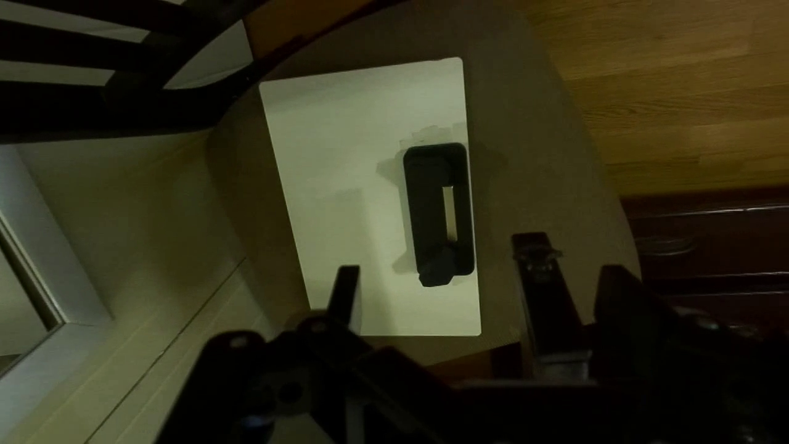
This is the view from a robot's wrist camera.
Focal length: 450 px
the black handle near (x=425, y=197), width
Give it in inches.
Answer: 2.3
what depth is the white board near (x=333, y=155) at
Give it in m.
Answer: 0.450
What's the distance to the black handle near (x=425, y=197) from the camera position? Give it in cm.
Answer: 43.5
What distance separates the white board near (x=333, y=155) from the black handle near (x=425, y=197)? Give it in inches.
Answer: 4.0
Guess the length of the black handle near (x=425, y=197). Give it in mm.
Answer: 134
